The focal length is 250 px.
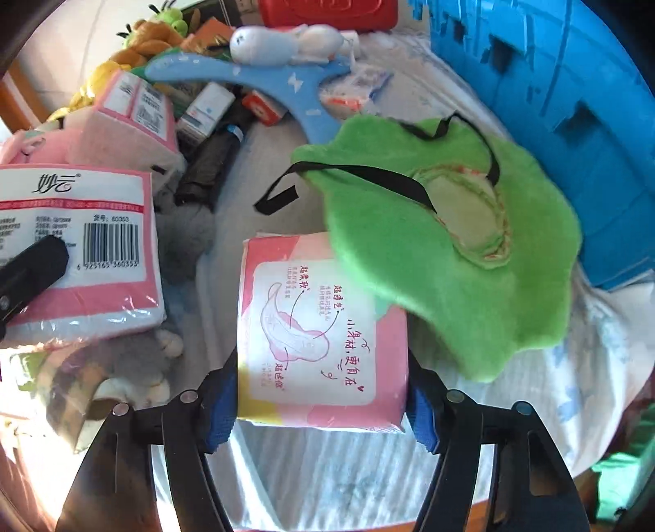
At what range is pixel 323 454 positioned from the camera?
12.4cm

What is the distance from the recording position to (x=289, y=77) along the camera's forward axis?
7.43 inches

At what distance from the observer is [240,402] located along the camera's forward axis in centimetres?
9.1

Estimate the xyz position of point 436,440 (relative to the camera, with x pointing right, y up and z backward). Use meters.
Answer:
(0.035, -0.050, -0.061)

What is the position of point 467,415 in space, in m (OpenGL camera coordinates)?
(0.047, -0.044, -0.063)

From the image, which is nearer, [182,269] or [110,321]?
[110,321]

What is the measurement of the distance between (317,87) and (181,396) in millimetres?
273

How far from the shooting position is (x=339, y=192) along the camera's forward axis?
107 millimetres

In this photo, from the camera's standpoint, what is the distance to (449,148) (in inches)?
6.46

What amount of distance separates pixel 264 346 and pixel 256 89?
0.218 metres

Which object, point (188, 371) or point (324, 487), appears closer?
point (324, 487)

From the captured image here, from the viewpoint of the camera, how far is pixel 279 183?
19.3cm

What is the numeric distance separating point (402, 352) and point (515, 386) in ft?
0.368

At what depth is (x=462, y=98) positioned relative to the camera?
0.212m

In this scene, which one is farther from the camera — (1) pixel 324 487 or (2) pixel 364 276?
(1) pixel 324 487

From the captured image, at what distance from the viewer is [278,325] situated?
3.87 inches

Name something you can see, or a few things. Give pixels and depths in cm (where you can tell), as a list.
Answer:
- pink sanitary pad pack [319, 327]: 9.6 cm
- green fabric mask [442, 245]

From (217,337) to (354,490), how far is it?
0.133 meters
